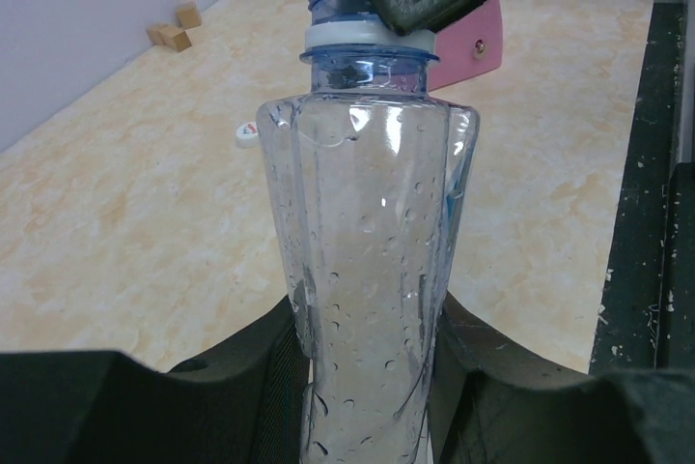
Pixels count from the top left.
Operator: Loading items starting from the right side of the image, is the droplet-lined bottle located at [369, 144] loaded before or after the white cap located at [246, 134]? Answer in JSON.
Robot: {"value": "before"}
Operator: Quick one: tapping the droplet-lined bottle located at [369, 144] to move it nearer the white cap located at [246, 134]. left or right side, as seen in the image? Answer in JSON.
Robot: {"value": "right"}
